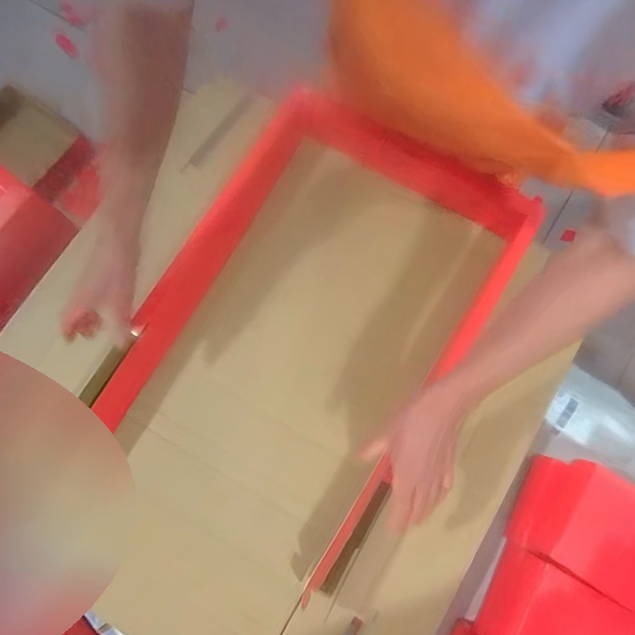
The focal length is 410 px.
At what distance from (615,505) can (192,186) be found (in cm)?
72.5

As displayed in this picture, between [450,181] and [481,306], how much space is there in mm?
188

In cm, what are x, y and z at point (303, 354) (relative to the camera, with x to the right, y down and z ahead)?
(-1.8, 5.5, 58.8)

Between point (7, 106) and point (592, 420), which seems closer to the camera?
point (592, 420)

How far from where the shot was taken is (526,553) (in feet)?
1.518

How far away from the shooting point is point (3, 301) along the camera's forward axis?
0.699 meters

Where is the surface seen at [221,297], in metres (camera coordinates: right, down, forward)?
(-0.137, -0.026, 0.600)

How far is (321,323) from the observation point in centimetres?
59.6

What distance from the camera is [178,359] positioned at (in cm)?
57.3

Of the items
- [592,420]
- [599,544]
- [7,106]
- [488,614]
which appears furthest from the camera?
[7,106]

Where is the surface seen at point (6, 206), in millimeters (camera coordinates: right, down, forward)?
(-492, -173, 693)

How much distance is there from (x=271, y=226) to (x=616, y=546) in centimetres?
59.8

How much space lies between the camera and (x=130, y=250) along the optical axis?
19.34 inches

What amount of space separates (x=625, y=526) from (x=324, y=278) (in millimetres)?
481

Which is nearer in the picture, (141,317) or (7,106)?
(141,317)

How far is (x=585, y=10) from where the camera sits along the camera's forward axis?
0.207 metres

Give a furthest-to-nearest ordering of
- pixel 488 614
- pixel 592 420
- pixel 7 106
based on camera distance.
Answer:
1. pixel 7 106
2. pixel 592 420
3. pixel 488 614

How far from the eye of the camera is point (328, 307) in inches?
23.61

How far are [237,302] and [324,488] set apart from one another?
0.943 feet

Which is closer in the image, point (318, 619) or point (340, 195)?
point (318, 619)

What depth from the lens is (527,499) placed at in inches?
20.01

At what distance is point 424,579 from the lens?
1.584 ft

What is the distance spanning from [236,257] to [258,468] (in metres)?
0.307
